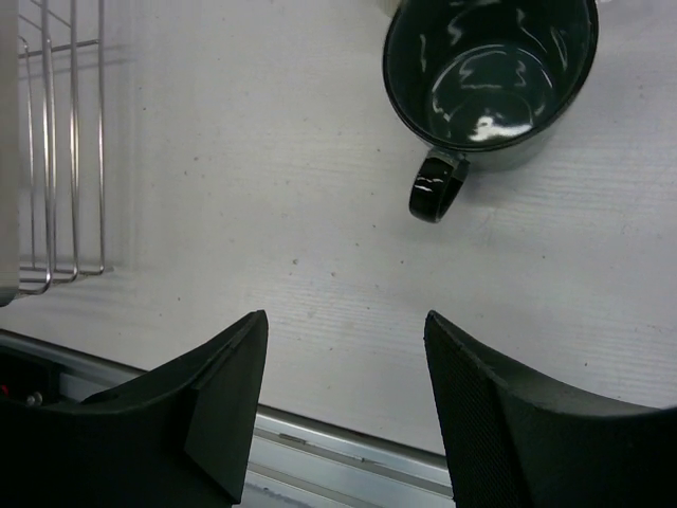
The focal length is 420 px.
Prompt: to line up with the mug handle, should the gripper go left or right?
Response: right

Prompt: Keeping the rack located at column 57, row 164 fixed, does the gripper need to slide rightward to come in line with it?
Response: no

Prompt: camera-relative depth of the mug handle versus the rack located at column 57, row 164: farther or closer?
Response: closer

